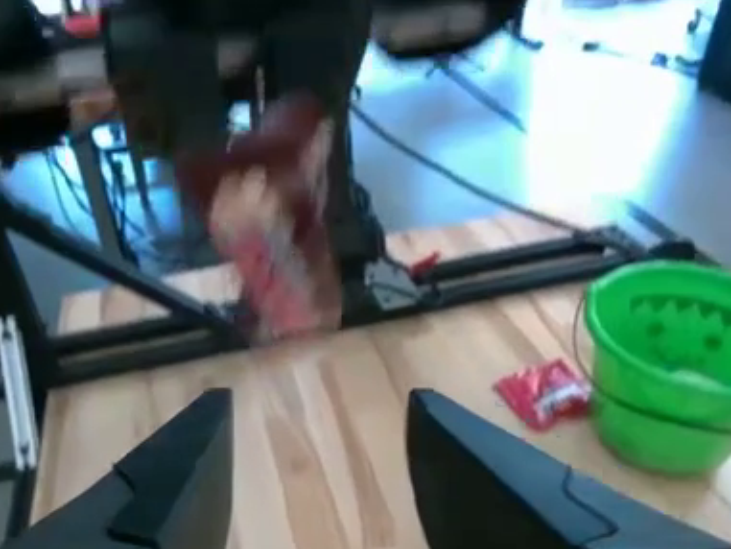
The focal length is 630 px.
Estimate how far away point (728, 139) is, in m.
2.85
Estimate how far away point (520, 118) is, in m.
3.15
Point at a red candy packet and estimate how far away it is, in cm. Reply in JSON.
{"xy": [545, 396], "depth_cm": 61.6}
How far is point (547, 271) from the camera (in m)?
0.77
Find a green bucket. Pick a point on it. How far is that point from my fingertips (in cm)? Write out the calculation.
Where the fingertips would meet: at (338, 425), depth: about 10.9 cm
Green bucket: at (712, 350), depth: about 56.2 cm
Forward = object depth - fingertip depth = 56.2 - 10.9 = 45.3 cm
Right of the fingertips: about 38.4 cm
Down from the fingertips: about 1.0 cm
Straight-line distance = sqrt(forward^2 + right^2 + down^2) = sqrt(45.3^2 + 38.4^2 + 1.0^2) = 59.4 cm
